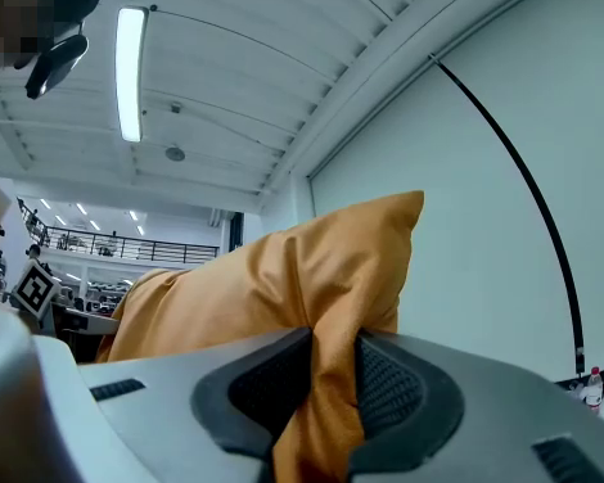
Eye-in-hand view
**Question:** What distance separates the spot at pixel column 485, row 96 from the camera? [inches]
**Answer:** Around 24.9 in.

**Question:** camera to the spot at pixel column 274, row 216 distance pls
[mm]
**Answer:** It's about 2649 mm away.

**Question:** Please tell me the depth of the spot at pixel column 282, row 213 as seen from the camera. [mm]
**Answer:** Roughly 2411 mm from the viewpoint.

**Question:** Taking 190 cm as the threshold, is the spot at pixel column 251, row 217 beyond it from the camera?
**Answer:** yes

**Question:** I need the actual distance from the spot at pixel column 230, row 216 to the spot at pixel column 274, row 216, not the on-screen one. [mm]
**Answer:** Close to 4725 mm.

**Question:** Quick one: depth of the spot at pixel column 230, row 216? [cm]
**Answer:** It's roughly 680.7 cm from the lens.

